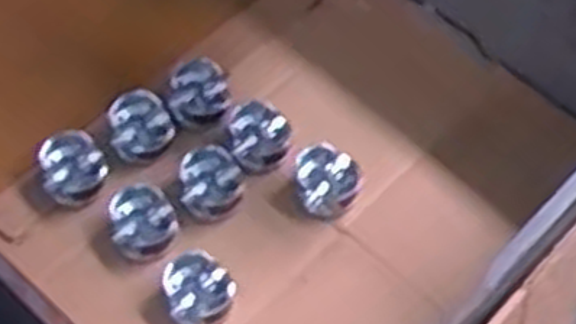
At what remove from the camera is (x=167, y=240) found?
1.265 m

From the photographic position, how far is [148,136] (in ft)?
4.333

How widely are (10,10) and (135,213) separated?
310mm

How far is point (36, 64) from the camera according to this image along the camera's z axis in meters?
1.383

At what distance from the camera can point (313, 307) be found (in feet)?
4.109

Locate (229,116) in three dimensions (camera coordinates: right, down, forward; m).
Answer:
(-0.076, -0.059, 1.358)

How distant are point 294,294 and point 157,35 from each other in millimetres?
443

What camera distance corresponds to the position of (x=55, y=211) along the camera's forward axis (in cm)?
127.7

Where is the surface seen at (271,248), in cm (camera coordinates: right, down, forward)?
(-2.0, 10.6, 128.6)

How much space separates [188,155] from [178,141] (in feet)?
0.088

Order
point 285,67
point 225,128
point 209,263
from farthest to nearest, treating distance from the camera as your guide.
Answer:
point 285,67 > point 225,128 > point 209,263

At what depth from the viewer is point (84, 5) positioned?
55.37 inches

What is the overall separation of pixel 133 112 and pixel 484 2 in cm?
49.0

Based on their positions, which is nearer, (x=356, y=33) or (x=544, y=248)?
(x=544, y=248)

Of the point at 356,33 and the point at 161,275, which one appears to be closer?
the point at 161,275

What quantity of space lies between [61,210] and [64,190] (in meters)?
0.025

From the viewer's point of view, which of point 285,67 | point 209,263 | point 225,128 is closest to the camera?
point 209,263

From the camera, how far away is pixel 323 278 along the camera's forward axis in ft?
4.194

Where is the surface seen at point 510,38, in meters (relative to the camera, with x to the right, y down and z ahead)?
(0.296, -0.165, 1.409)

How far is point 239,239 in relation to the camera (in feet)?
4.228

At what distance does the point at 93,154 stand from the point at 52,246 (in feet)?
0.406

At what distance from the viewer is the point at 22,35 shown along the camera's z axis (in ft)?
4.433
